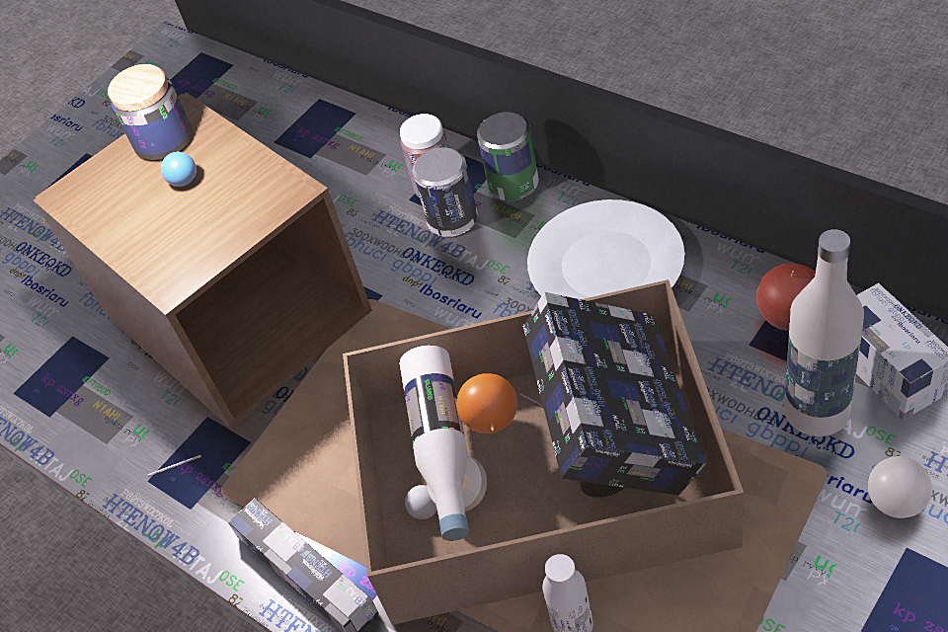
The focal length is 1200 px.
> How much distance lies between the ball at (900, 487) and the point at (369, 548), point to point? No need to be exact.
about 2 feet
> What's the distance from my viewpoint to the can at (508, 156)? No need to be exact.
about 5 feet
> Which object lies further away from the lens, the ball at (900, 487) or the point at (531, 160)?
the point at (531, 160)
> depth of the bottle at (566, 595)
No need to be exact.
about 4 feet
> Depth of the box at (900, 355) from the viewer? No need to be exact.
about 4 feet
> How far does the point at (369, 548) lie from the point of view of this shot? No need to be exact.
about 4 feet
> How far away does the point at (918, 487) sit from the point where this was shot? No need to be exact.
about 4 feet
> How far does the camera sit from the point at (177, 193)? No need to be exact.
about 5 feet
